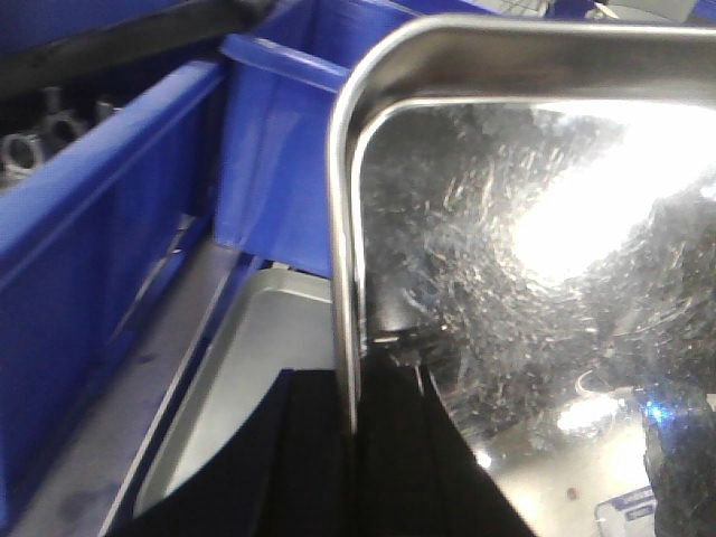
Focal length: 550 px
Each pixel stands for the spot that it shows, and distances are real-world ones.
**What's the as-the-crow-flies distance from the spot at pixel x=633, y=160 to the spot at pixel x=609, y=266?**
3.2 centimeters.

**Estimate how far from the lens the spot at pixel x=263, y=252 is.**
48.3 centimeters.

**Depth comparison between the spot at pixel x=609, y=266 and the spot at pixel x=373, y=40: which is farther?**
The spot at pixel x=373, y=40.

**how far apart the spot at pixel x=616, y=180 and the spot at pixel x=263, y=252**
35.7 centimeters.

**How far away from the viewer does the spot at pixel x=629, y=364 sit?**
16.3 centimeters.

